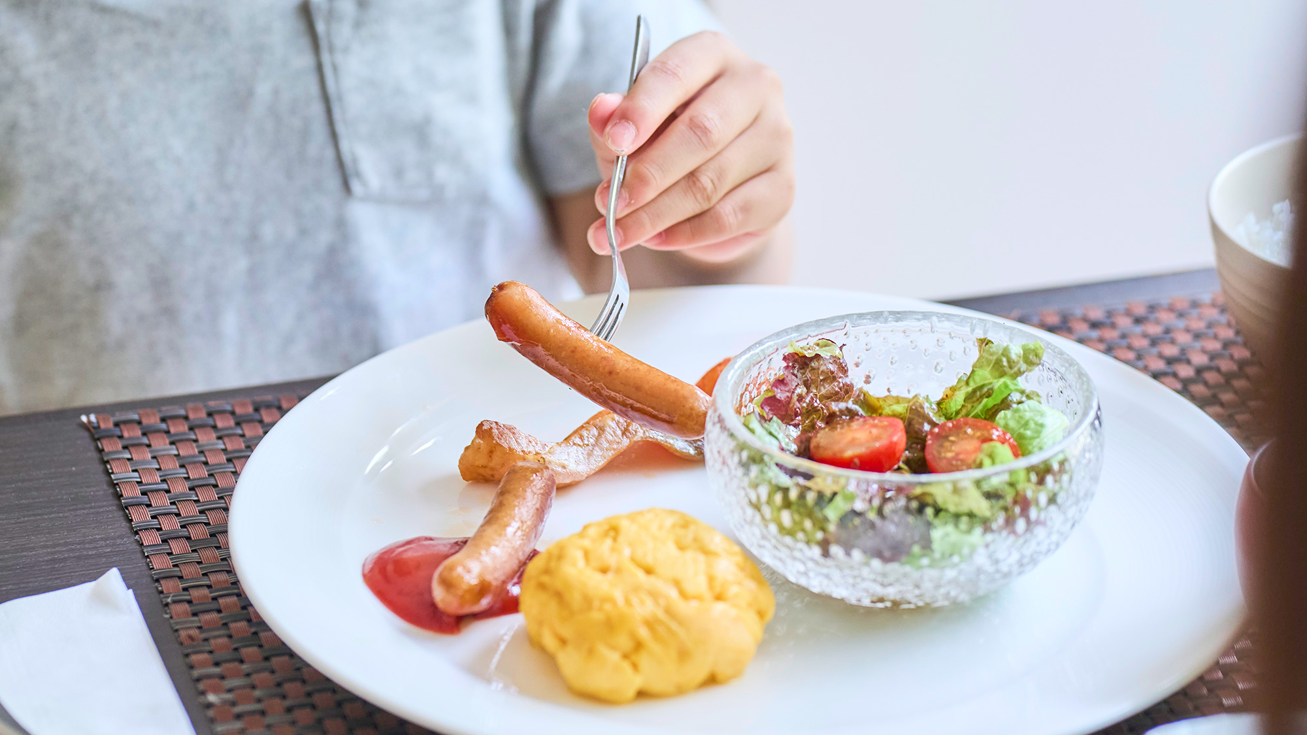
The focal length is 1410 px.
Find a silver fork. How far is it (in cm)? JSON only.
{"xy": [610, 217], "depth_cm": 54.6}
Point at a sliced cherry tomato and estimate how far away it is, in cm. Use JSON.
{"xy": [860, 443], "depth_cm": 40.4}
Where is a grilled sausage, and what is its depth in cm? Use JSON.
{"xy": [593, 365], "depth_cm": 47.3}
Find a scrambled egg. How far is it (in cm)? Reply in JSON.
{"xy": [645, 605], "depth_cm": 37.3}
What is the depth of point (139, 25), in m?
0.644
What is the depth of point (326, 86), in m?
0.679
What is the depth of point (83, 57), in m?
0.643
